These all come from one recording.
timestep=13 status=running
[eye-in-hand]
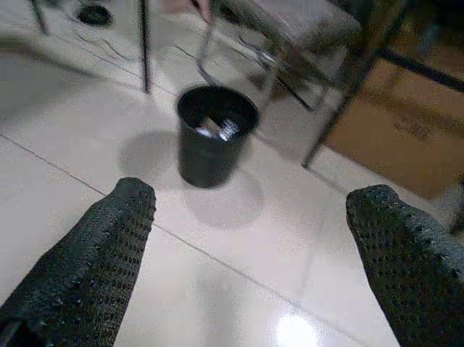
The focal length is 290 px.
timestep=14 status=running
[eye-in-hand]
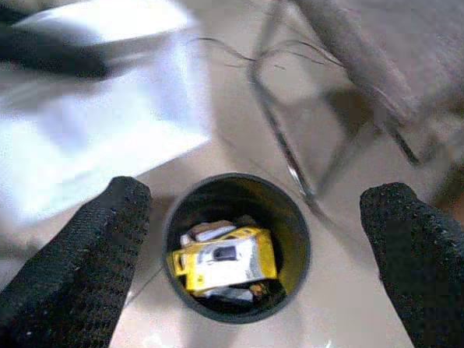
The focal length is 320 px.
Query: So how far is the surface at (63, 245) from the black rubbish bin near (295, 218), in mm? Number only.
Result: 506
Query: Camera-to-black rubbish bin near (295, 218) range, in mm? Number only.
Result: 547
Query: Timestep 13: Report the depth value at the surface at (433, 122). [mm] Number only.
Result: 925
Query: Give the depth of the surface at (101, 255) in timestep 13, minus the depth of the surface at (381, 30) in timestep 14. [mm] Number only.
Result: -425
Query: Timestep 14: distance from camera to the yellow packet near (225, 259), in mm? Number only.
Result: 591
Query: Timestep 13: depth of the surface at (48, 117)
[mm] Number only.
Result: 987
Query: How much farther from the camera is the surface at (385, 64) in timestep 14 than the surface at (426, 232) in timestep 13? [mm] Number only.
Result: 396
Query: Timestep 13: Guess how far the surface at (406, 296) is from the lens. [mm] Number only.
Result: 70
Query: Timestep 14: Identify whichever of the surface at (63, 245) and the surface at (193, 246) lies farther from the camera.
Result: surface at (193, 246)
